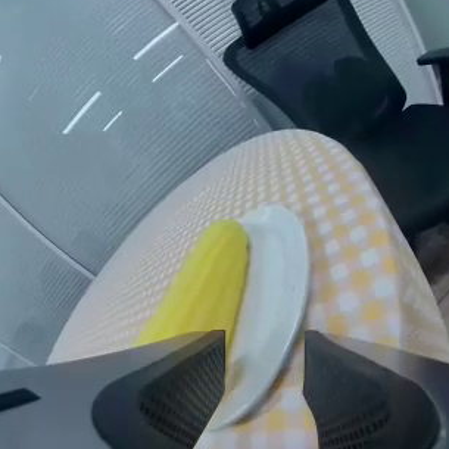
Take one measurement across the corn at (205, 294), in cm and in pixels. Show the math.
Actual size ≈ 4.7 cm
Edges: (176, 276), (235, 312)
Apparent size = √((235 - 176)² + (312 - 276)²) = 69 px
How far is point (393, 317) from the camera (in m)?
0.090
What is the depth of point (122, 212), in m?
0.877
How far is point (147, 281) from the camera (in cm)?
32.1
